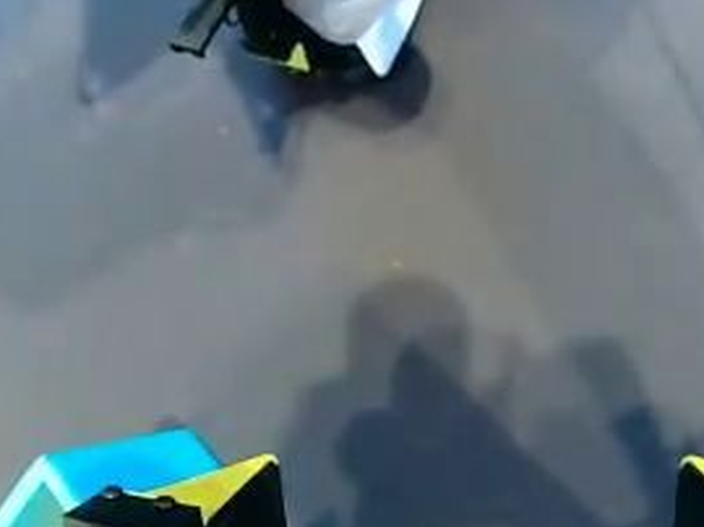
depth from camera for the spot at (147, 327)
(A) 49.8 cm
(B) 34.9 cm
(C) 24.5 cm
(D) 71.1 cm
B
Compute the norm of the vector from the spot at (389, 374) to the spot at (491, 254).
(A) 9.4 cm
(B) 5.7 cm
A
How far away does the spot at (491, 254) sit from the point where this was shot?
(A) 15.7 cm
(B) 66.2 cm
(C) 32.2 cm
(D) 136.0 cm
C
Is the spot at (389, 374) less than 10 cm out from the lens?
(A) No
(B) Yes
A
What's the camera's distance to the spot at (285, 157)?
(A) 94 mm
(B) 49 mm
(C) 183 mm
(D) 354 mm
D
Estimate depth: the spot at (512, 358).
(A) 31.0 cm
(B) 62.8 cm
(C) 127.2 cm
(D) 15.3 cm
A
